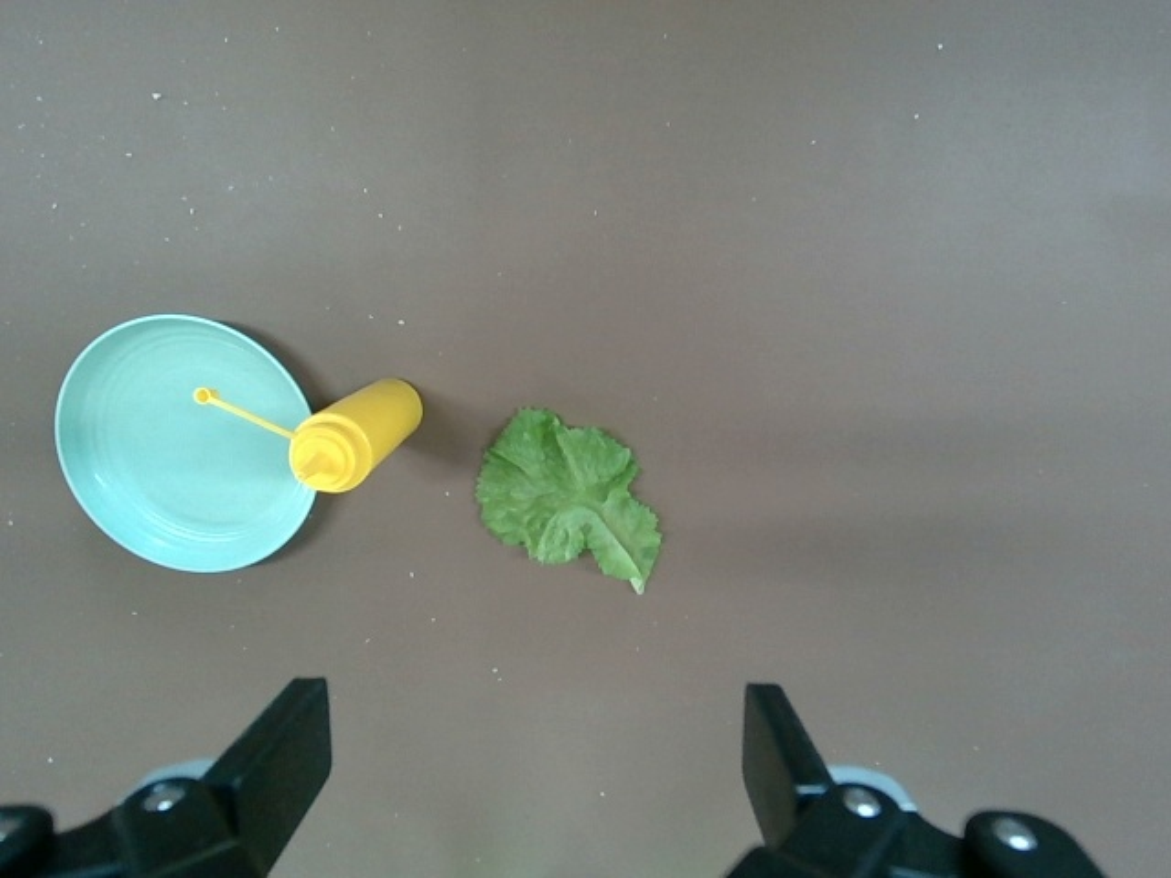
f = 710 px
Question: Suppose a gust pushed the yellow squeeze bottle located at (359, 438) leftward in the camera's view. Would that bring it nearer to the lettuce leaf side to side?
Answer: no

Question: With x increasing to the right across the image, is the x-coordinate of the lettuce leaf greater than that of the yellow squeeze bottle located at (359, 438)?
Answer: yes

